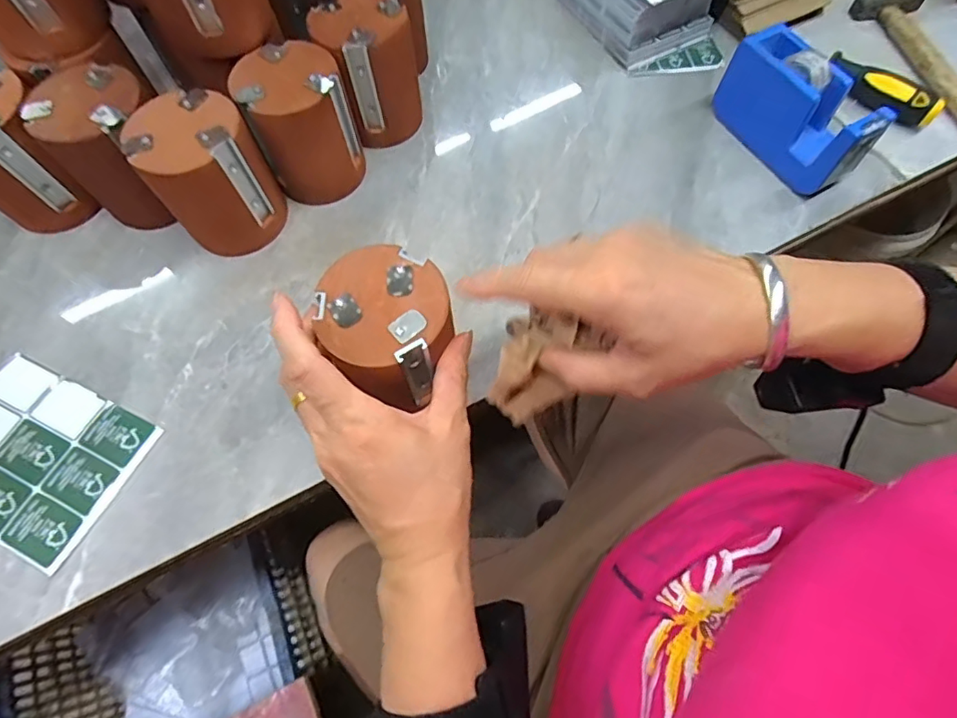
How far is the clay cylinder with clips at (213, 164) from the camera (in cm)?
41.0
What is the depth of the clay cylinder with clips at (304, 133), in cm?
43.2
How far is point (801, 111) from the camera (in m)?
0.429
